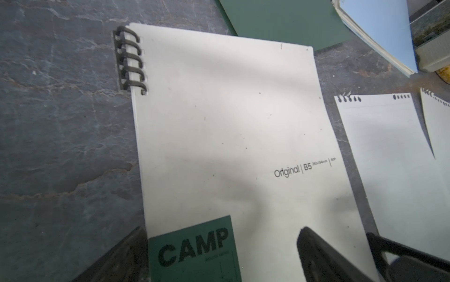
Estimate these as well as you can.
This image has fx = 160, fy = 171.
Prompt: Determine whether the green cover at pixel 193,254 is down or up from the cream notebook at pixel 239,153 in the image.
Response: down

Prompt: Moving left or right — which one takes the gripper away from the cream notebook?
Response: left

Prompt: To open up space between the gripper and the green cover at pixel 193,254, which way should the gripper move sideways?
Response: right

Prompt: If the gripper travels 130 mm the way it's pointing, do its fingertips stop short of the point level with the cream notebook? Yes or no?
Response: no

